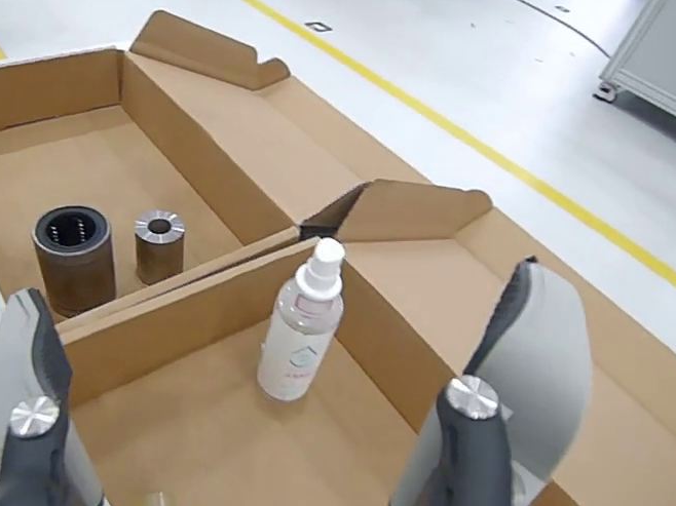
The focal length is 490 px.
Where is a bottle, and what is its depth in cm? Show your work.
Position in the image: (310, 304)
Endpoints: (273, 309), (335, 329)
Span in the image = √((335 − 273)² + (329 − 309)²) = 65 px
True span ≈ 3.9 cm
Distance = focal length × true span ÷ span in the image = 490 × 3.9 ÷ 65 = 29.4 cm
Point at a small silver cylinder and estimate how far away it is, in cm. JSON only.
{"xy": [159, 232], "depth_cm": 39.6}
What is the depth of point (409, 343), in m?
0.339
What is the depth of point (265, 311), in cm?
39.5
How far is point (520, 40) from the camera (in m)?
3.000
